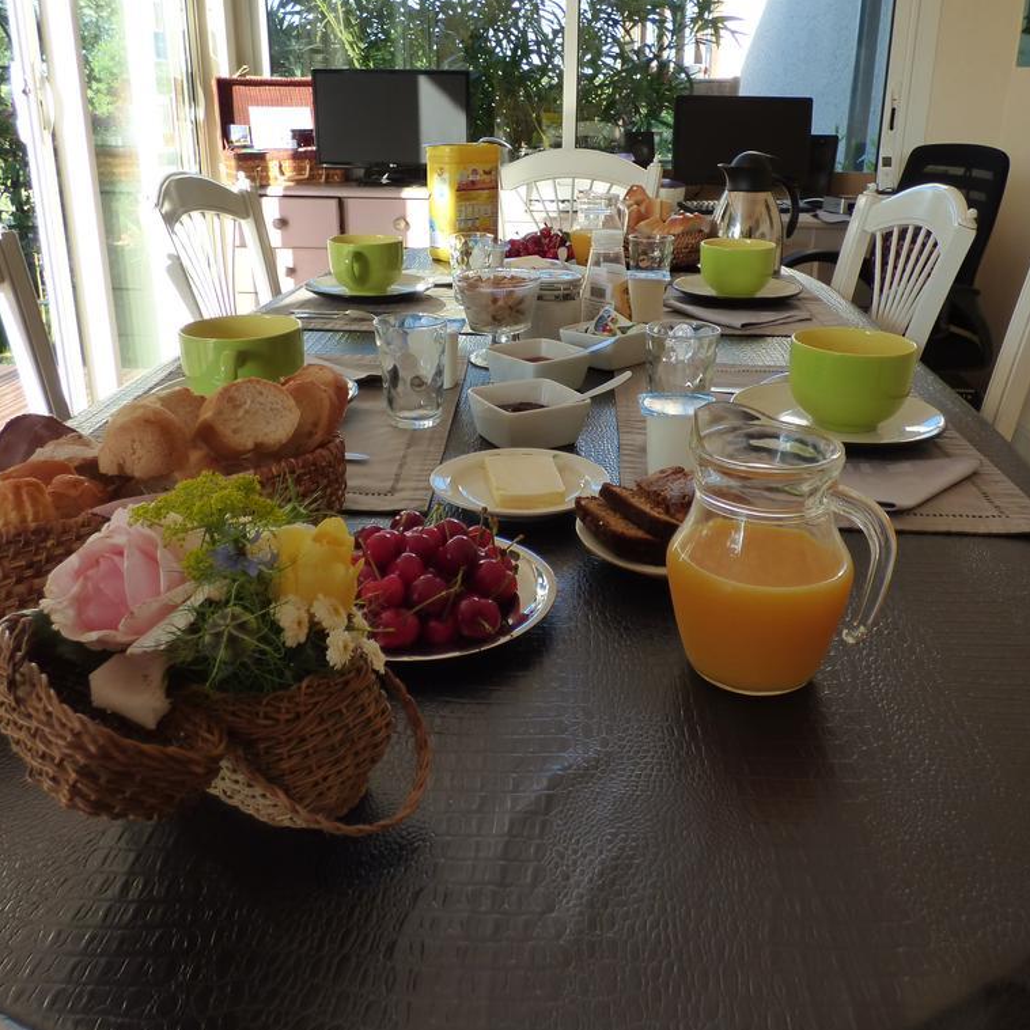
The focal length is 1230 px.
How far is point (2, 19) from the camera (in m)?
2.660
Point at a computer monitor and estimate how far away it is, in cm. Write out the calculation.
Position in the image: (387, 116)
Edge pixels: (313, 122), (469, 109)
Apparent size = √((469 − 313)² + (122 − 109)²) = 157 px
True size ≈ 47.9 cm
Distance = focal length × true size / apparent size = 1230 × 47.9 / 157 = 375.3 cm
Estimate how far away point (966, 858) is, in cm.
67.6
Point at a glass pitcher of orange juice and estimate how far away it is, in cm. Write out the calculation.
Position in the image: (769, 553)
Edge pixels: (769, 419), (772, 693)
Apparent size = √((772 − 769)² + (693 − 419)²) = 274 px
True size ≈ 17.5 cm
Distance = focal length × true size / apparent size = 1230 × 17.5 / 274 = 78.6 cm
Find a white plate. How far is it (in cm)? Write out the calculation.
Position in the image: (883, 435)
Edge pixels: (733, 398), (942, 431)
Apparent size = √((942 − 733)² + (431 − 398)²) = 212 px
True size ≈ 21.2 cm
Distance = focal length × true size / apparent size = 1230 × 21.2 / 212 = 123.0 cm
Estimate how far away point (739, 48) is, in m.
3.872
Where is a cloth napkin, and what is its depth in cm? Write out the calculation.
Position in the image: (905, 477)
Edge pixels: (844, 483), (977, 468)
Apparent size = √((977 − 844)² + (483 − 468)²) = 134 px
True size ≈ 12.2 cm
Distance = focal length × true size / apparent size = 1230 × 12.2 / 134 = 112.0 cm
